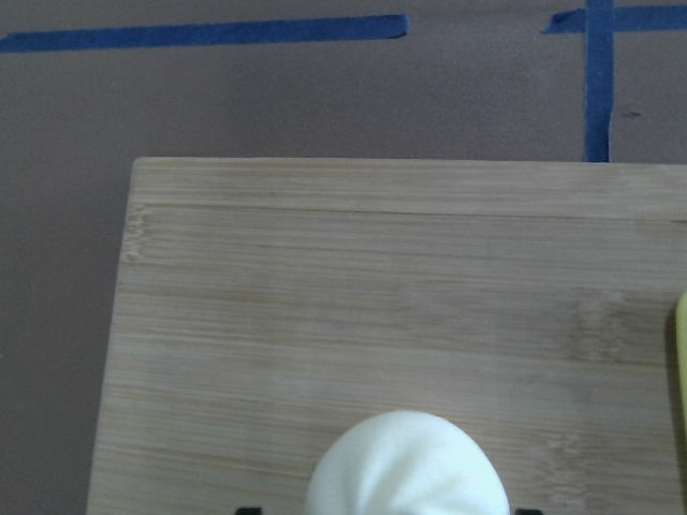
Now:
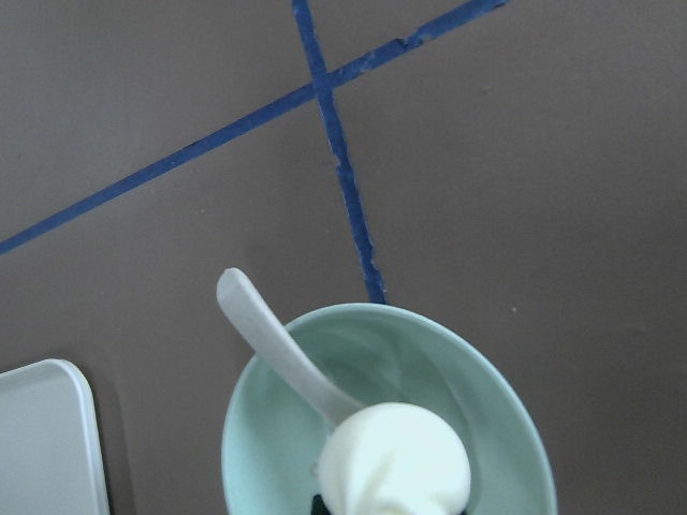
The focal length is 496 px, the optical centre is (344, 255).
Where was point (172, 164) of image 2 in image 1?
out of view
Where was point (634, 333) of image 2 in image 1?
out of view
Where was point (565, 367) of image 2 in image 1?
out of view
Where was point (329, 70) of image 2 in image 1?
out of view
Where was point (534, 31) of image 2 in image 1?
out of view
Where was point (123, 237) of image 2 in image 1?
out of view
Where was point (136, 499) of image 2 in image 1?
out of view
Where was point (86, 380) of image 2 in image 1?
out of view
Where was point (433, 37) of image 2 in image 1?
out of view
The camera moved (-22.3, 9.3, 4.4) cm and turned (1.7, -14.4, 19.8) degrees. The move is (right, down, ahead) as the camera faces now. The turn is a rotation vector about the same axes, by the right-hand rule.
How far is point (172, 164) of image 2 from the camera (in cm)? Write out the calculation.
In image 1: out of view, so can't triangulate
Estimated depth ≈ 32.1 cm
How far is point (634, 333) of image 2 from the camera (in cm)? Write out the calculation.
In image 1: out of view, so can't triangulate
Estimated depth ≈ 20.4 cm
